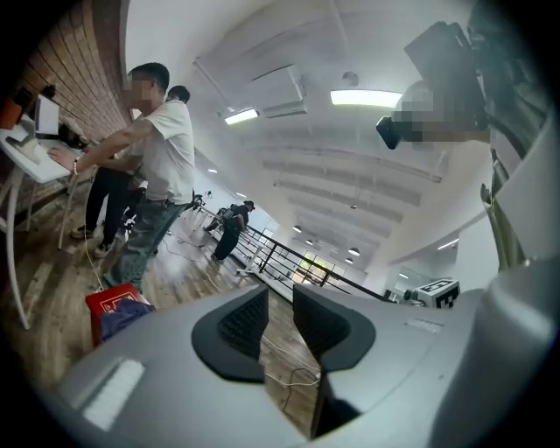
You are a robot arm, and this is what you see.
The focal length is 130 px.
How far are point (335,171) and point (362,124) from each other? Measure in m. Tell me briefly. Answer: distance from point (335,171) to point (362,124) is roughly 1.61m
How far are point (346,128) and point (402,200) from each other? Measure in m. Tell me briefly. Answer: distance from point (346,128) to point (402,200) is roughly 2.55m
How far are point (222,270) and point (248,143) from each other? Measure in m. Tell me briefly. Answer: distance from point (222,270) to point (248,143) is roughly 4.04m
